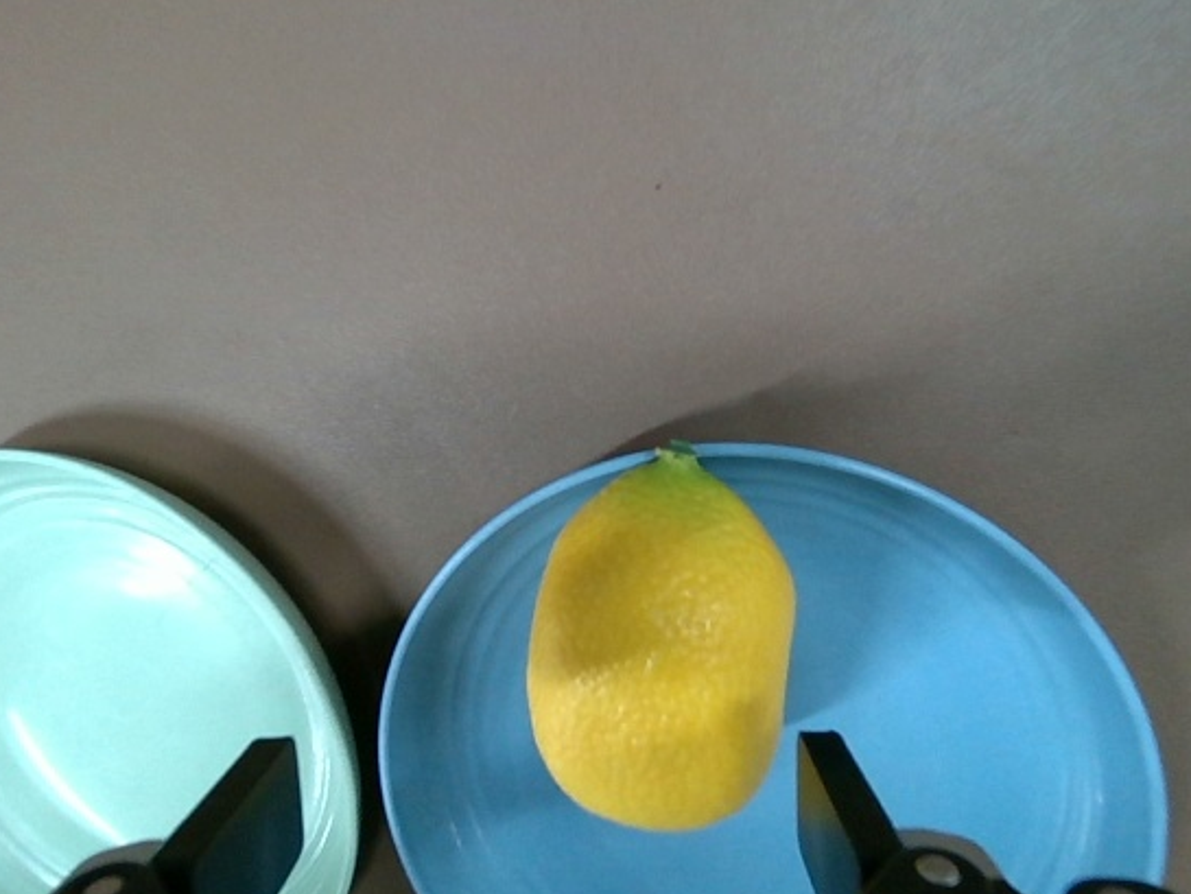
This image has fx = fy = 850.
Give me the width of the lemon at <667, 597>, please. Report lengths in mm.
I'd estimate 55mm.
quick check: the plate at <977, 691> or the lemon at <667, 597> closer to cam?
The lemon is nearer.
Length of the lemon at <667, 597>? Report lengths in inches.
That's around 3.3in.
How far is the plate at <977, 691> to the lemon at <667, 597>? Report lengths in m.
That's roughly 0.092m.
